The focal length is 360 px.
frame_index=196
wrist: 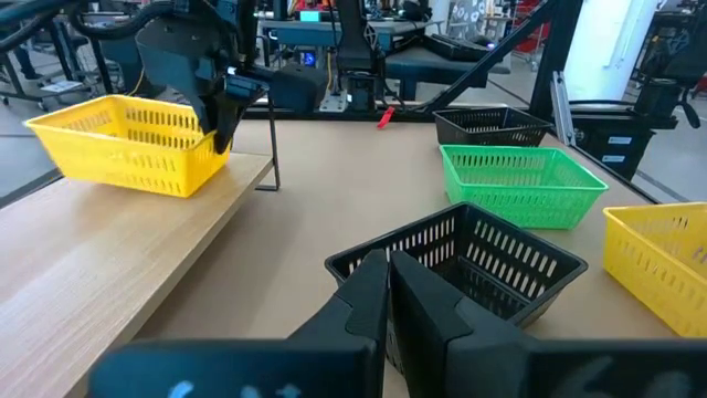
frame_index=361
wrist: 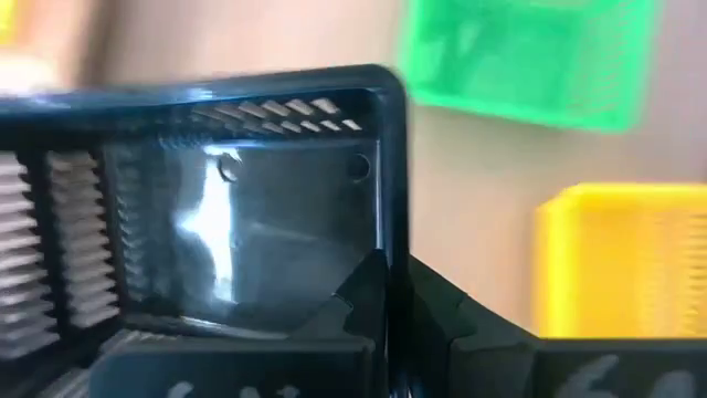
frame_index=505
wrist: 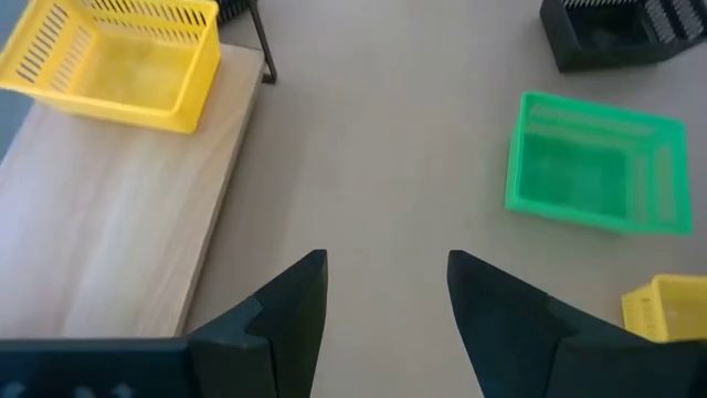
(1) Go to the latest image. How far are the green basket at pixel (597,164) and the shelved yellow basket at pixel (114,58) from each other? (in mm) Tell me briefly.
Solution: Approximately 496 mm.
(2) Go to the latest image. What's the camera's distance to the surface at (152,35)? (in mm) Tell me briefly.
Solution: Close to 338 mm.
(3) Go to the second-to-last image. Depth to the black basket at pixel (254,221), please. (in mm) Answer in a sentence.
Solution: The camera is 161 mm from the black basket at pixel (254,221).
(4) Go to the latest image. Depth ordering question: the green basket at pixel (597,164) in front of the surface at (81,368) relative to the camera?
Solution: No.
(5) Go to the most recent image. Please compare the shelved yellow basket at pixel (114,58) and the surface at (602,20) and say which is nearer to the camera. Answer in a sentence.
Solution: The shelved yellow basket at pixel (114,58) is nearer the lens.
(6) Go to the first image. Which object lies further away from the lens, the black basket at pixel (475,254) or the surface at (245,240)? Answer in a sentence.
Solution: I think the surface at (245,240).
